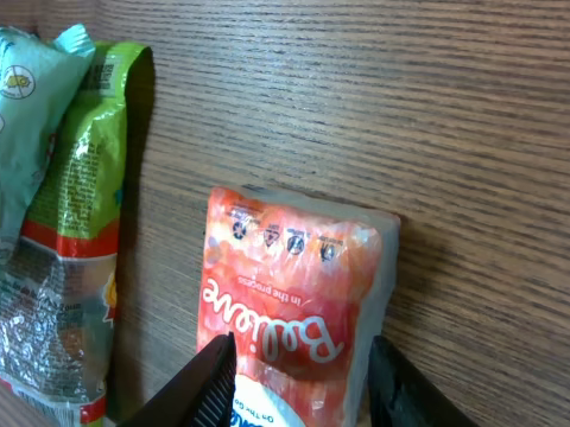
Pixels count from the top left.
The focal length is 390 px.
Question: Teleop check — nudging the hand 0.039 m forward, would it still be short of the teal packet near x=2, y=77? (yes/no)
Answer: yes

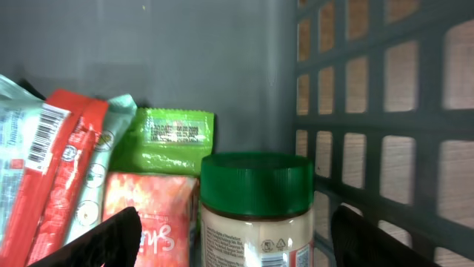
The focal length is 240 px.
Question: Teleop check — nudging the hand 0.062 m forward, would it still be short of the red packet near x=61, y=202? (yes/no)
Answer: no

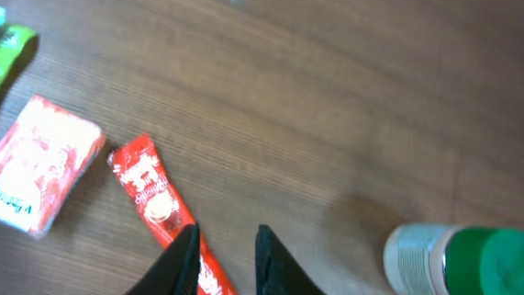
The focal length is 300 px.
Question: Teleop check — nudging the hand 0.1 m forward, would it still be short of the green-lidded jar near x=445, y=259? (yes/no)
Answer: no

